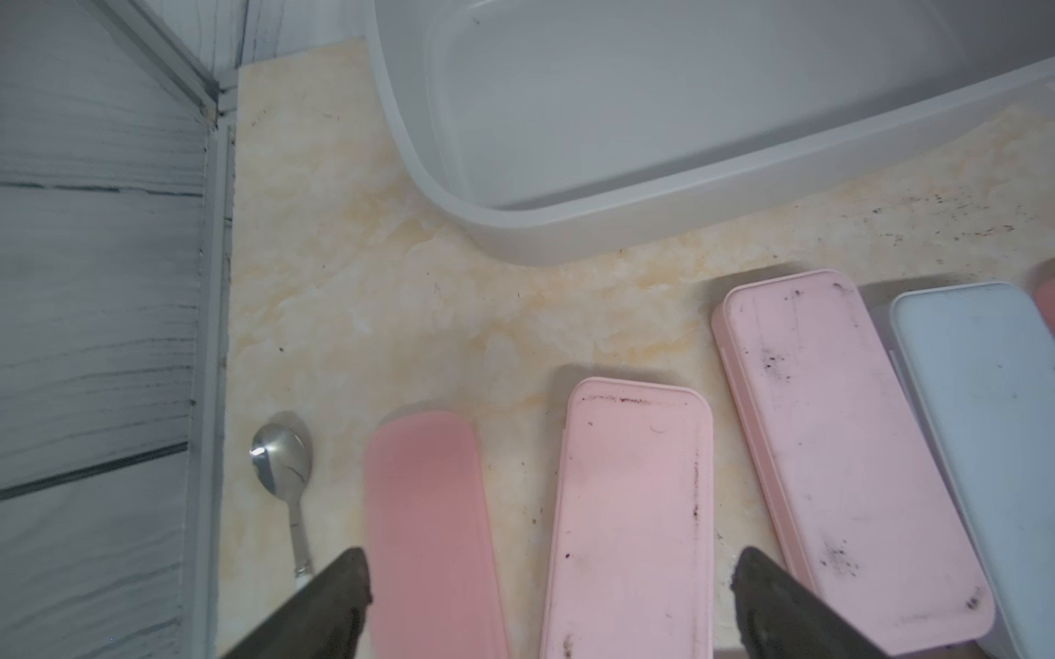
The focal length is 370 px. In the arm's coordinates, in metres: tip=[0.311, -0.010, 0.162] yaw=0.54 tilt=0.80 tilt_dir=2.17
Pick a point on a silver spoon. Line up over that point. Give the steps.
Silver spoon: at (282, 457)
Where the gripper would land: (551, 508)
Gap right in the picture ≈ -0.175 m
Gap up in the picture ≈ 0.030 m
Picture right, in the arm's axes = (cos(yaw), sin(yaw)) = (cos(0.54), sin(0.54)) = (0.858, 0.514)
Picture up, in the arm's axes = (-sin(yaw), cos(yaw)) = (-0.514, 0.858)
Move = gap right × picture right + gap up × picture up = -0.175 × (0.858, 0.514) + 0.030 × (-0.514, 0.858) = (-0.166, -0.064) m
Goal = tip + move = (0.311, -0.010) + (-0.166, -0.064) = (0.145, -0.074) m
Length of the move = √((-0.166)² + (-0.064)²) = 0.178 m
Already lined up (within 0.02 m)? 0.178 ≥ 0.02, so no
